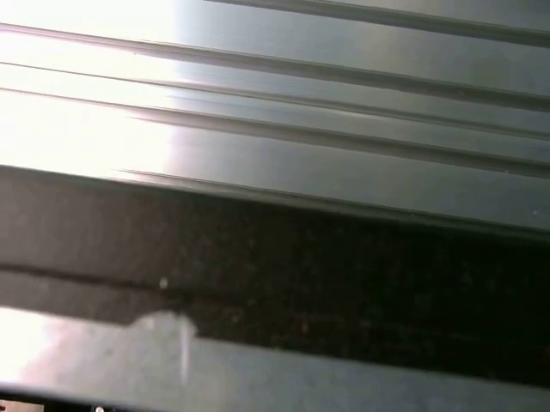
Need the closer of the surface at column 161, row 91 and the surface at column 423, row 318 to the camera.
Answer: The surface at column 423, row 318
Give the depth of the surface at column 389, row 115 relative to the camera.
Answer: 8.2 in
which one closer to camera, the surface at column 145, row 280 or the surface at column 237, row 59?
Answer: The surface at column 145, row 280
